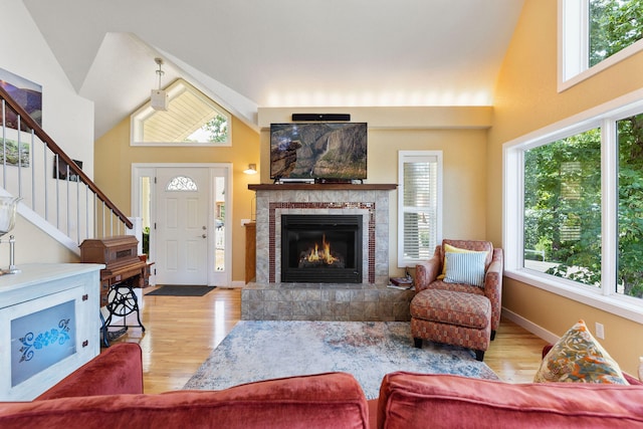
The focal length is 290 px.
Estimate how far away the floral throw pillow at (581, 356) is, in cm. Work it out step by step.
Edge pixels: (533, 381), (629, 384)
True size ≈ 30.0 cm
Apparent size = √((629 - 533)² + (384 - 381)²) = 96 px
Depth = focal length × true size / apparent size = 290 × 30.0 / 96 = 90.6 cm
